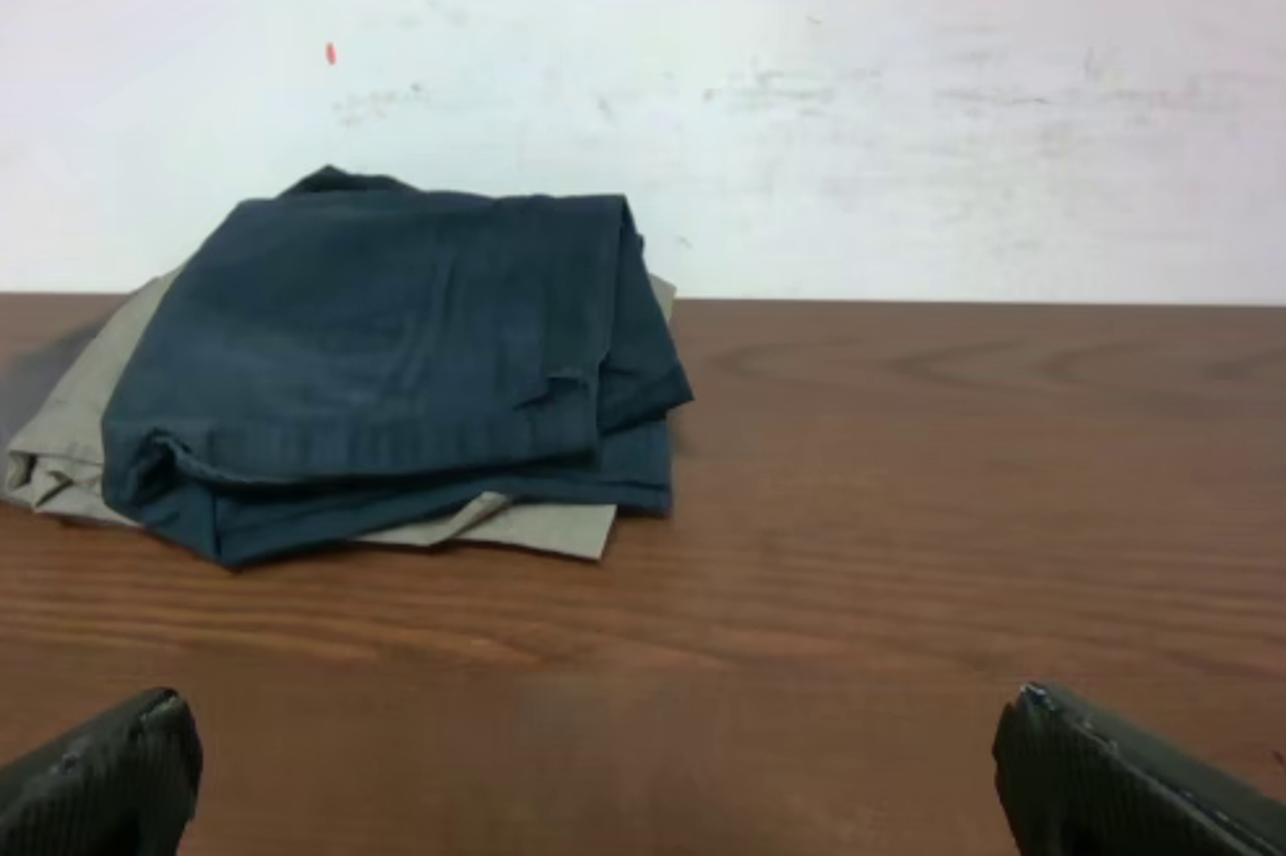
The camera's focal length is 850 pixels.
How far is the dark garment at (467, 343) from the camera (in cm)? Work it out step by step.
Physical span ≈ 25.0 cm
Endpoints: (120, 387), (663, 319)
Span in pixels = √((663 − 120)² + (387 − 319)²) = 547 px
Distance = focal length × physical span / span in pixels = 850 × 25.0 / 547 = 38.8 cm
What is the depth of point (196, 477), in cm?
32.7
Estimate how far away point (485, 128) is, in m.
0.558
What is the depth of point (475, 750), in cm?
28.6
